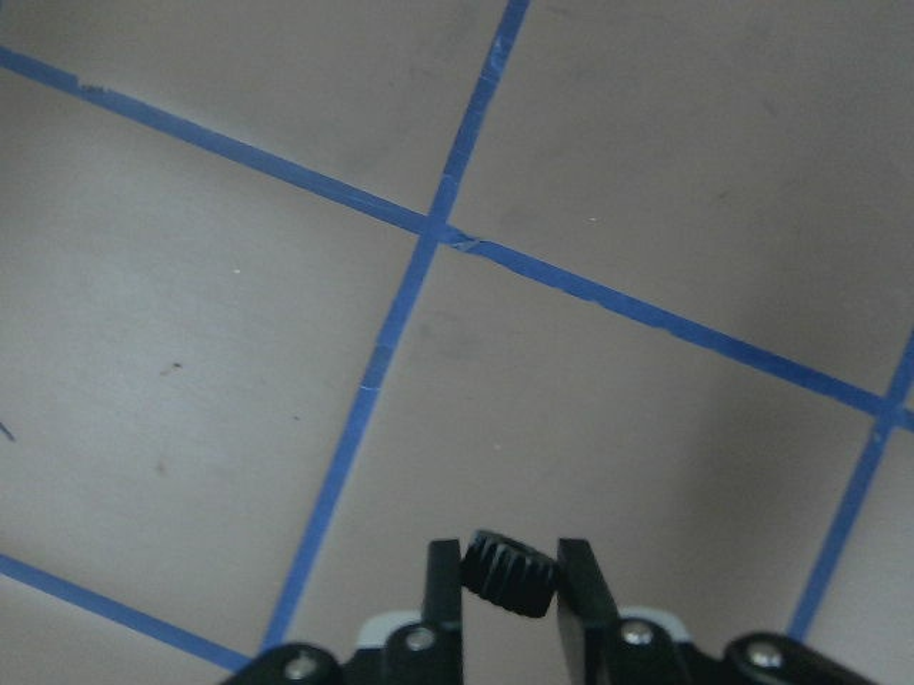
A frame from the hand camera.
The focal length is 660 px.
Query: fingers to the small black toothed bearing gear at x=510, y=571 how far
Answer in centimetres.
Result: 1.5 cm
